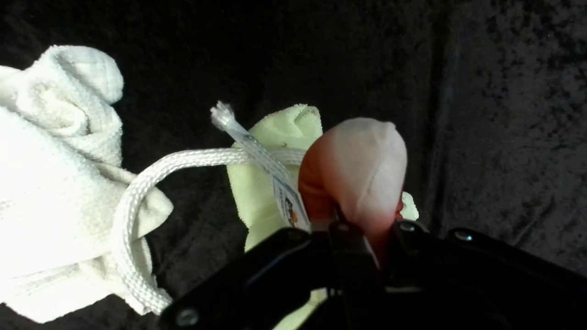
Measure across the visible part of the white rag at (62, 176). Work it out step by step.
Physical size: about 19.9 cm
Opposite edges: (52, 46), (74, 310)
Apparent size = sqrt((74 - 52)^2 + (310 - 46)^2) = 265 px
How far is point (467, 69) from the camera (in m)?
0.298
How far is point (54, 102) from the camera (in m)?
0.232
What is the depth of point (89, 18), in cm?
25.9
